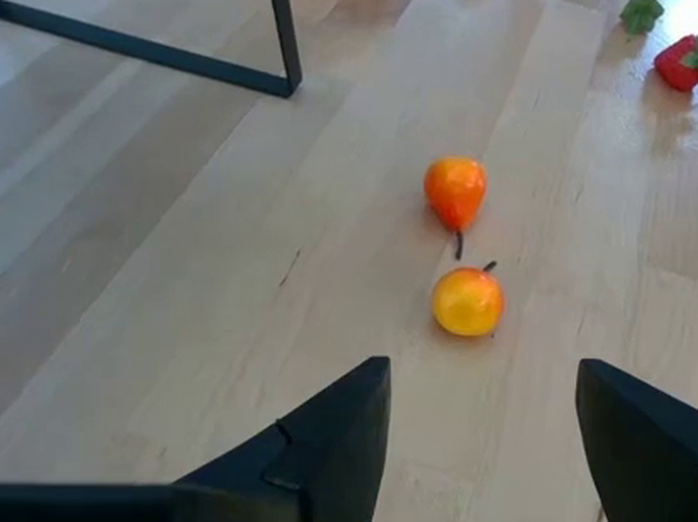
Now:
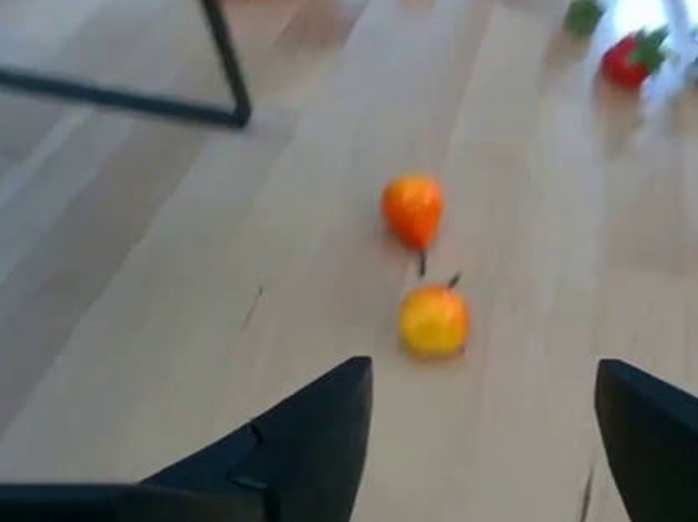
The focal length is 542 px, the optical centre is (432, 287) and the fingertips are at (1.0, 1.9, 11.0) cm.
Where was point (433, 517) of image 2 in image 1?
[452, 500]
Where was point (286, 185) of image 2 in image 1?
[330, 156]
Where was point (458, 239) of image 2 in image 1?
[497, 224]
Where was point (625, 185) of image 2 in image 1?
[668, 188]
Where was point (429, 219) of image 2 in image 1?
[470, 202]
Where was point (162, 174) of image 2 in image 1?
[208, 134]
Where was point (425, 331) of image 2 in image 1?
[457, 313]
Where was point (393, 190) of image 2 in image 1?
[437, 171]
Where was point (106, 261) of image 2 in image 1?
[146, 214]
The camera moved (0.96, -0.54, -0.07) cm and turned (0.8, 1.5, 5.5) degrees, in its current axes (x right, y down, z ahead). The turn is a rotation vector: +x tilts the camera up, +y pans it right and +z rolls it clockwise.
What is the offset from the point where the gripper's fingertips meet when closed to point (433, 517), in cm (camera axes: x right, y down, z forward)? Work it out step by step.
In image 1: (452, 500)
Lens distortion: small
With the camera's turn undone = (452, 500) rotated by (-0.8, -1.5, -5.5) degrees = (459, 506)
Disparity in x = 459 - 433 = 26 px
Pixels from centre = 459 - 432 = 27 px
Depth = (focal length * move right - pixels from centre * move ahead) / disparity = (542 * 0.96 - 27 * (-0.07)) / 26 = (520.32 - (-1.89)) / 26 = 522.21 / 26 = 20.1 cm
Right of the camera = (x - centre x) * depth / focal length = (433 - 432) * 20.1 / 542 = 0.0 cm
Down from the camera = (y - centre y) * depth / focal length = (517 - 287) * 20.1 / 542 = 8.5 cm
Offset = (right, down, depth) - fingertips = (0.0, 8.5, 20.1) - (1.0, 1.9, 11.0) = (-1.0, 6.6, 9.1) cm
Between the fingers? no
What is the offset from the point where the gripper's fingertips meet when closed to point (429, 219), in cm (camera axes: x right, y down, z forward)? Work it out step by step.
In image 1: (470, 202)
Lens distortion: small
With the camera's turn undone = (470, 202) rotated by (-0.8, -1.5, -5.5) degrees = (448, 207)
Disparity in x = 448 - 429 = 19 px
Pixels from centre = 448 - 432 = 16 px
Depth = (focal length * move right - pixels from centre * move ahead) / disparity = (542 * 0.96 - 16 * (-0.07)) / 19 = (520.32 - (-1.12)) / 19 = 521.44 / 19 = 27.4 cm
Right of the camera = (x - centre x) * depth / focal length = (429 - 432) * 27.4 / 542 = -0.2 cm
Down from the camera = (y - centre y) * depth / focal length = (219 - 287) * 27.4 / 542 = -3.4 cm
Offset = (right, down, depth) - fingertips = (-0.2, -3.4, 27.4) - (1.0, 1.9, 11.0) = (-1.2, -5.3, 16.4) cm
Between the fingers? no
